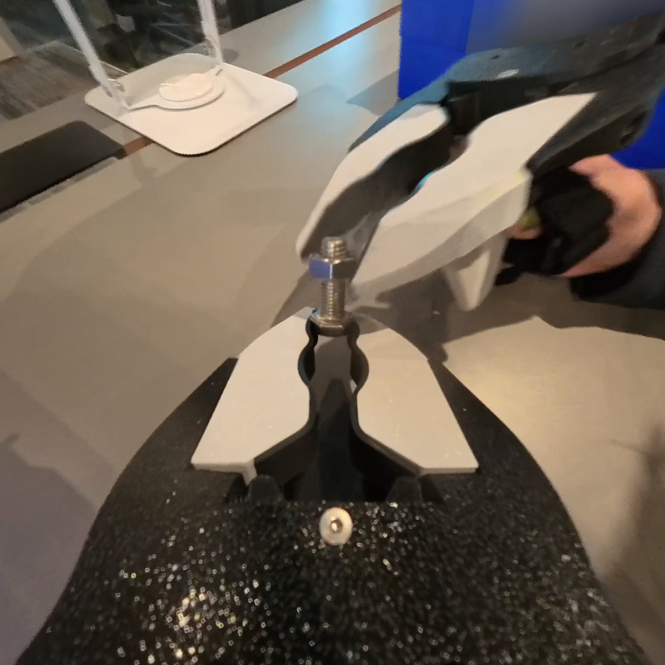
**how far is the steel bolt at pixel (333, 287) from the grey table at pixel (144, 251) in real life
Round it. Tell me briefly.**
Approximately 0.19 m.

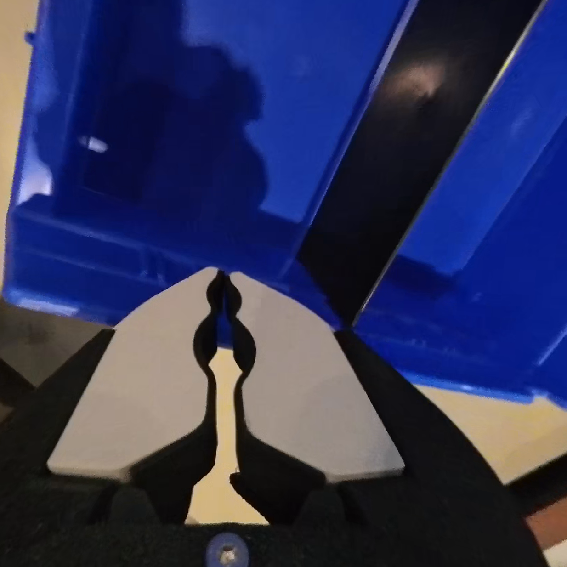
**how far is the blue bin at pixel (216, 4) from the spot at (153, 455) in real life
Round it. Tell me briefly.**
Approximately 0.19 m.

